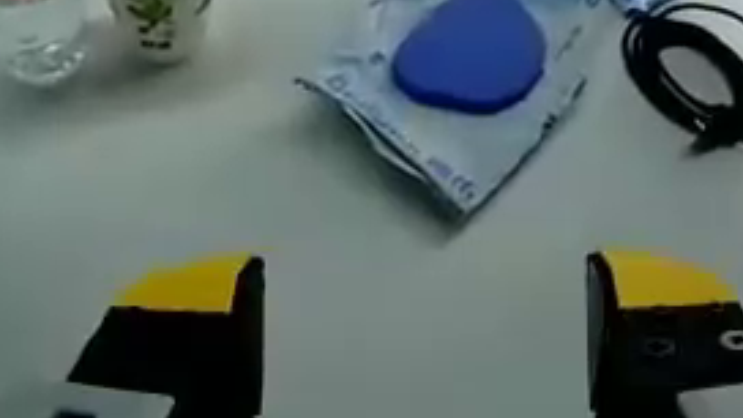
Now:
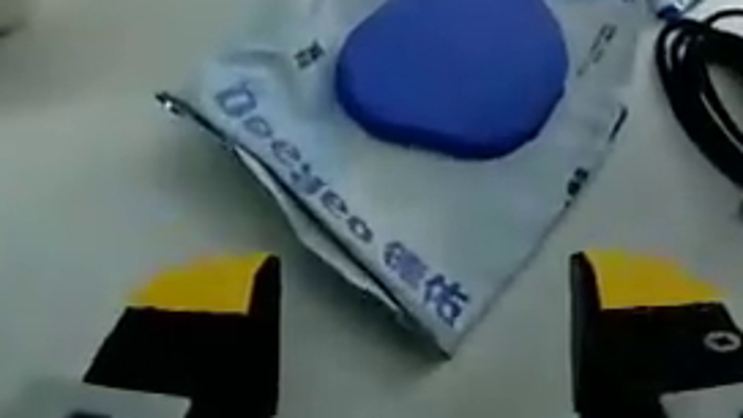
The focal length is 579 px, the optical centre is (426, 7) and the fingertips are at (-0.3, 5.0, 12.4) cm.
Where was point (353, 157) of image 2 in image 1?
[407, 112]
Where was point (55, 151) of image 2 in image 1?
[228, 122]
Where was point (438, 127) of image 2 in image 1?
[457, 94]
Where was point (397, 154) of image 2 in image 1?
[433, 111]
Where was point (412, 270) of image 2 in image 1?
[443, 172]
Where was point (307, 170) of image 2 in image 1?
[381, 117]
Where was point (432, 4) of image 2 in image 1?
[452, 22]
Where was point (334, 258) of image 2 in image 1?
[398, 160]
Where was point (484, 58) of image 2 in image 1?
[487, 53]
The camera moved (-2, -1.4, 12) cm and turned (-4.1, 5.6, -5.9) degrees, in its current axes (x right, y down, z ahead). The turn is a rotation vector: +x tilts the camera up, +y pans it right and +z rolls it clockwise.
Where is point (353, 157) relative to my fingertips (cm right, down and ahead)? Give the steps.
Match in image 1: (407, 112)
Lens distortion: small
Without the rotation = (407, 112) rotated by (4.1, -5.6, 5.9) degrees = (342, 65)
Shift in y = 65 - 157 = -92 px
Pixels from centre = 65 - 7 = 58 px
Depth = (focal length * move down - pixels from centre * move ahead) / shift = (579 * (-1.4) - 58 * 12) / (-92) = (-810.6 - 696) / (-92) = -1506.6 / (-92) = 16.4 cm
Right of the camera ~ -2.1 cm
Down from the camera ~ 4.4 cm
Offset = (right, down, depth) - fingertips = (-2.1, 4.4, 16.4) - (-0.3, 5.0, 12.4) = (-1.8, -0.6, 4.0) cm
Is that point where the fingertips would close? no
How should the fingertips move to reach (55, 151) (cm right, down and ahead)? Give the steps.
Match in image 1: (228, 122)
Lens distortion: too large to triangulate
Depth ~ 13.4 cm
Right of the camera ~ -10.4 cm
Down from the camera ~ 4.0 cm
Offset = (right, down, depth) - fingertips = (-10.4, 4.0, 13.4) - (-0.3, 5.0, 12.4) = (-10.1, -1.0, 1.0) cm
Is that point where the fingertips would close? no
